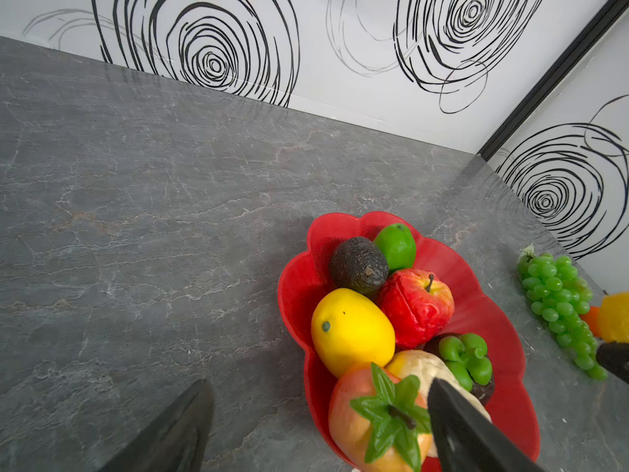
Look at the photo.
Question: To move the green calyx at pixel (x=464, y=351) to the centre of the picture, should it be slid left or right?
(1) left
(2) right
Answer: (1)

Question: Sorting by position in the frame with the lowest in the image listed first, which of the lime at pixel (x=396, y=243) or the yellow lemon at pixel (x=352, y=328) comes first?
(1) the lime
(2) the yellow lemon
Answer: (2)

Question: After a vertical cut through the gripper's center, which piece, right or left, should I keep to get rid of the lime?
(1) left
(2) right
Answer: (1)

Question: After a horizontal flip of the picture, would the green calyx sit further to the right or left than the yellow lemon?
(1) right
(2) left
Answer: (2)

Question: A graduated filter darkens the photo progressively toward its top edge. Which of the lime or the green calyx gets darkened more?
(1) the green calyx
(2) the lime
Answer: (2)

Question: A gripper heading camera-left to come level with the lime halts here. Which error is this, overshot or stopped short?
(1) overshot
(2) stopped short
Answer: (1)

